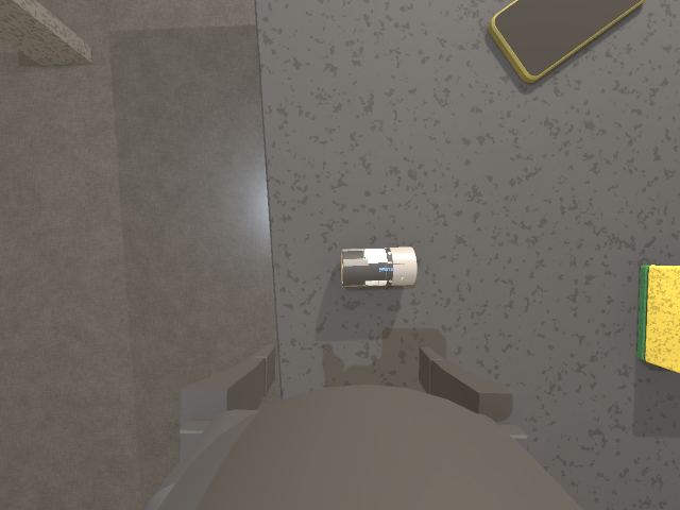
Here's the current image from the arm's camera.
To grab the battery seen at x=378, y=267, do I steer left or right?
right

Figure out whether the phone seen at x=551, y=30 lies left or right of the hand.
right

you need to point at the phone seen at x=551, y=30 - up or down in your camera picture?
up

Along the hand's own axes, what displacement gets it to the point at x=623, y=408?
right 26.8 cm, down 8.9 cm and forward 11.6 cm

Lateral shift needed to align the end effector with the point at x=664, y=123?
right 30.8 cm

